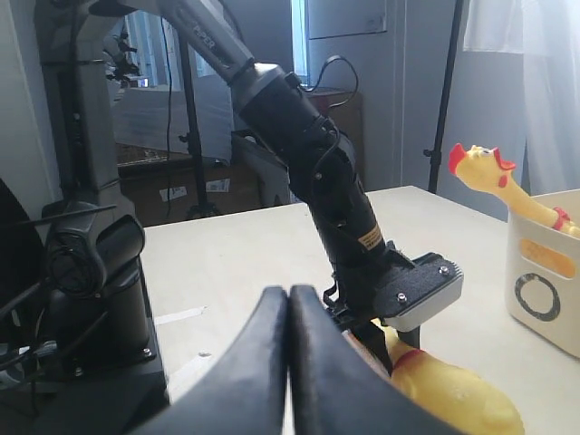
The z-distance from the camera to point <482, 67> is 134.8cm.
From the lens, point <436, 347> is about 52.9cm away.
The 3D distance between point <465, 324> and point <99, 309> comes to 43.4cm.
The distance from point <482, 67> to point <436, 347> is 107.7cm.
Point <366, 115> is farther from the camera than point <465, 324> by 154.2cm.
